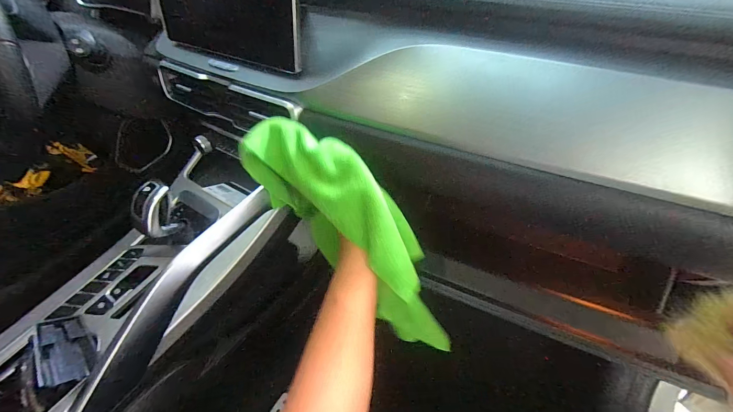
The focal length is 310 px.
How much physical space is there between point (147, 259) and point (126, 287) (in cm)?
4.8

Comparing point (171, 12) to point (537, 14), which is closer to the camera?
point (537, 14)

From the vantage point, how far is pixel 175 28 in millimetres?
477

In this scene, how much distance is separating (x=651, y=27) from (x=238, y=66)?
1.457 feet

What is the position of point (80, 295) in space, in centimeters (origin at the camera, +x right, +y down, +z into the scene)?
(-40.9, 12.8, 44.8)

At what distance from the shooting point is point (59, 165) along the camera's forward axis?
0.91 meters

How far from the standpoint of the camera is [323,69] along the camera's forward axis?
388 mm

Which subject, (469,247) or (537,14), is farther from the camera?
(469,247)

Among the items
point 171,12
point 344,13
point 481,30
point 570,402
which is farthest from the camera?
point 570,402

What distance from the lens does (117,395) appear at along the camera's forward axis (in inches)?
14.55

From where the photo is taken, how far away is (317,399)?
0.998 ft

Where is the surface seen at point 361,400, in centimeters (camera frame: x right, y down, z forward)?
(-0.6, 20.5, 33.0)

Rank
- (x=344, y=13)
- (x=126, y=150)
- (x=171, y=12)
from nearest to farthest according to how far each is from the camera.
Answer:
(x=344, y=13), (x=171, y=12), (x=126, y=150)

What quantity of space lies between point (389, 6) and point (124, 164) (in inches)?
39.81

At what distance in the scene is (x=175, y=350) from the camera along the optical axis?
46.2cm

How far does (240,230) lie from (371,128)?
0.711 feet

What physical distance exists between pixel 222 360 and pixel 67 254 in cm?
90.6

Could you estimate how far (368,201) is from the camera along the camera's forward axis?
31.8 cm

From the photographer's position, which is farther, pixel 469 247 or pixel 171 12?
pixel 171 12

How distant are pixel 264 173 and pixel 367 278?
0.17 metres

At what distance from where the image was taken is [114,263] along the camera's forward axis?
0.47 meters

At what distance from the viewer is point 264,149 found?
350 mm

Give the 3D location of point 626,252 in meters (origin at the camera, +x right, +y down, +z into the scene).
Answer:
(0.254, 0.045, 0.306)
